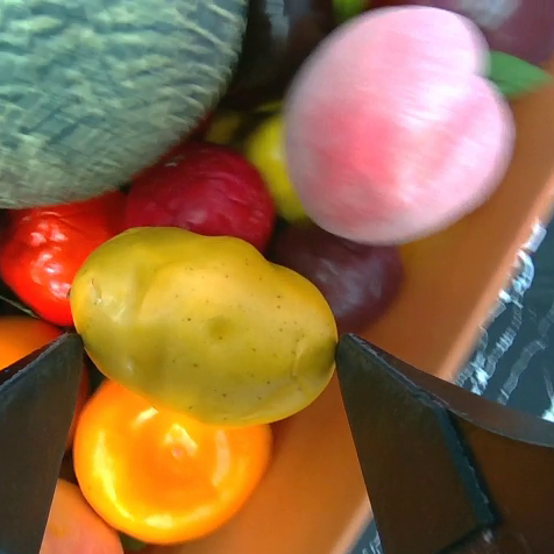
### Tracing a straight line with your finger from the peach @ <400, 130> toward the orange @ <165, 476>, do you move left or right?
left

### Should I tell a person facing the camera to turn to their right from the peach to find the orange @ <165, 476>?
yes

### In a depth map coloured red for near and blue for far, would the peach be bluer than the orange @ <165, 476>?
no

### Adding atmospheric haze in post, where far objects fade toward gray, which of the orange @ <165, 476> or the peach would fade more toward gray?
the orange

